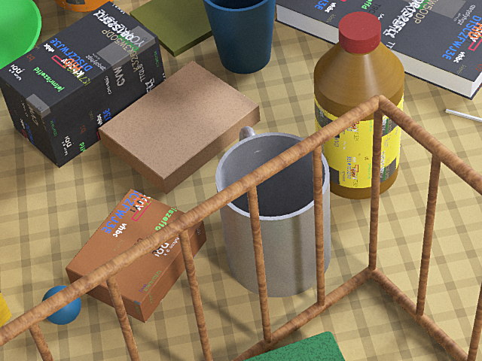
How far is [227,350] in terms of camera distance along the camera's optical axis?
0.753 m

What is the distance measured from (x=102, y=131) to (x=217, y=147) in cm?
9.9

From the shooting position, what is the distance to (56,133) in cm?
85.0

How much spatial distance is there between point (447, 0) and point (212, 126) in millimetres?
255

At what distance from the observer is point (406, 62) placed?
91.0 centimetres

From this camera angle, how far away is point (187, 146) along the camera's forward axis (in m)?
0.855

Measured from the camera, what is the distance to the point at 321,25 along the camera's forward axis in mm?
942

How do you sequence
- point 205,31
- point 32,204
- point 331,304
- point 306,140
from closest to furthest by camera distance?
point 306,140
point 331,304
point 32,204
point 205,31

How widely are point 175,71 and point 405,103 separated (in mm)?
211

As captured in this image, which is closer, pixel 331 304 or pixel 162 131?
pixel 331 304

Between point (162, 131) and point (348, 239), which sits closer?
point (348, 239)

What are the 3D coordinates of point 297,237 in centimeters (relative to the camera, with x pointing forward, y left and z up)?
(72.5, -4.0, -4.0)

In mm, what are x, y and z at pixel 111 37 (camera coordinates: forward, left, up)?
(873, 110, 122)

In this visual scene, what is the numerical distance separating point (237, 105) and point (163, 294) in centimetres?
18.8

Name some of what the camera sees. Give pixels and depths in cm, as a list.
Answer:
- tile (175, 22): 97.3 cm
- box (148, 271): 77.1 cm

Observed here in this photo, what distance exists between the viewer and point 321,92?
760 millimetres

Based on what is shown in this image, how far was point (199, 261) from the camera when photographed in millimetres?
806

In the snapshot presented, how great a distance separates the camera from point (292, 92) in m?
0.914
